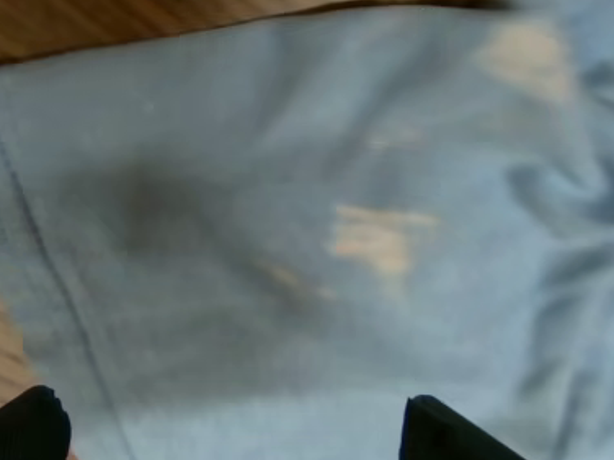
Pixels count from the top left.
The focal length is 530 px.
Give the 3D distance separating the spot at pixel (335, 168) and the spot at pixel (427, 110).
2.3cm
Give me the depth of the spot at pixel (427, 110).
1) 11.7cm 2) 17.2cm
1)
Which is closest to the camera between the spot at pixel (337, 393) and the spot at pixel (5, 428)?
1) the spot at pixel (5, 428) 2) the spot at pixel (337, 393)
1)
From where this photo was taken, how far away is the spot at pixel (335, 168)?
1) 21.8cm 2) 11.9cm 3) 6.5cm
2)
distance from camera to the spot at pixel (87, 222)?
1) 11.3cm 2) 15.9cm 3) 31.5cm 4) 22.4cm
1)
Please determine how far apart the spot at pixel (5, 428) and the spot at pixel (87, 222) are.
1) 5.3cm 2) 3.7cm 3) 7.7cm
1)
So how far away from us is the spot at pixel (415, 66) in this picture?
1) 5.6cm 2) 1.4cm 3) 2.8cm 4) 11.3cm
4)
